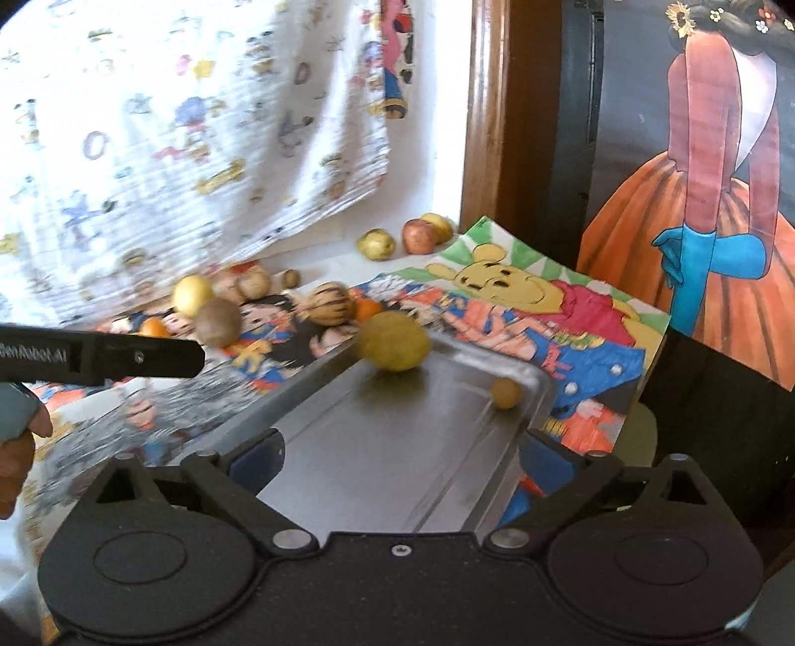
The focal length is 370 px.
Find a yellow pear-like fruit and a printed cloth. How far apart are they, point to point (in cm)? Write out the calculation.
Yellow pear-like fruit: at (376, 244), depth ~ 55.5 cm
Printed cloth: at (199, 124), depth ~ 32.5 cm
Difference across the image ~ 21.7 cm
Depth difference = 55.5 - 32.5 = 23.0 cm
Total distance = sqrt(difference across the image**2 + depth difference**2) = sqrt(21.7**2 + 23.0**2) = 31.6 cm
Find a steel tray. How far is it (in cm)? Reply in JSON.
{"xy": [398, 447], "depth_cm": 26.4}
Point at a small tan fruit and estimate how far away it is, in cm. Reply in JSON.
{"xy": [506, 393], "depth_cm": 29.0}
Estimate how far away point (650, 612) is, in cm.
3.2
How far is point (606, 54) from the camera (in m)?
0.481
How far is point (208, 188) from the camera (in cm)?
37.3
